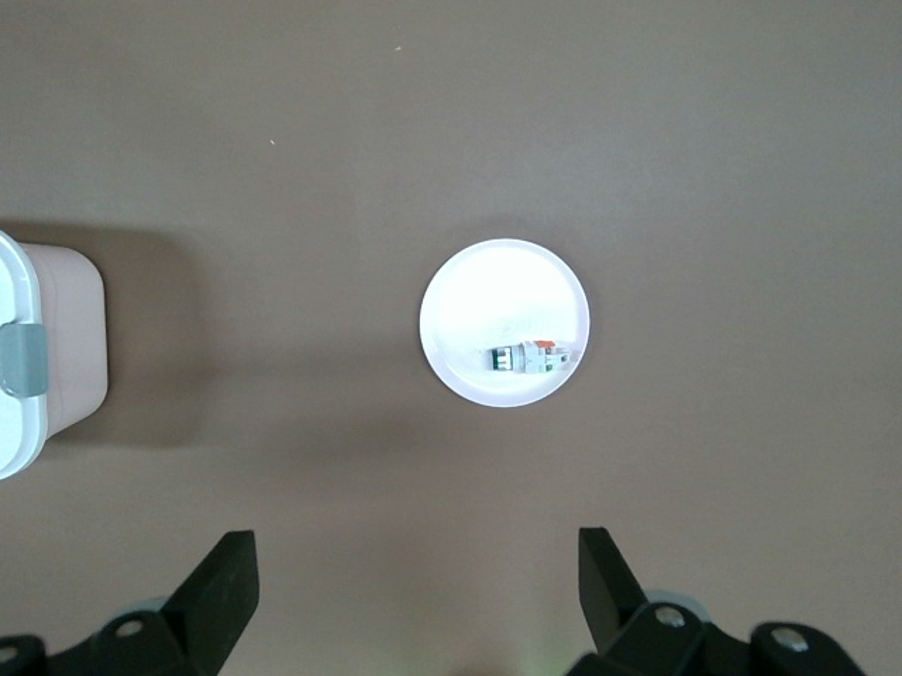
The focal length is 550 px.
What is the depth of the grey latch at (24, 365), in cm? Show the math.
Actual size ≈ 6.4 cm
Opposite edges: (24, 324), (24, 397)
Apparent size = 397 - 324 = 73 px
Distance from the camera = focal length · actual size / apparent size = 550 · 6.4 / 73 = 48.2 cm
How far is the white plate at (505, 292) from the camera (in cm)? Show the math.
Actual size ≈ 18.6 cm
Opposite edges: (420, 323), (589, 323)
Apparent size = 589 - 420 = 169 px
Distance from the camera = focal length · actual size / apparent size = 550 · 18.6 / 169 = 60.5 cm
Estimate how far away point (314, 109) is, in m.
0.585
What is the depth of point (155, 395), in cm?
63.5
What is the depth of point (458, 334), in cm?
61.0
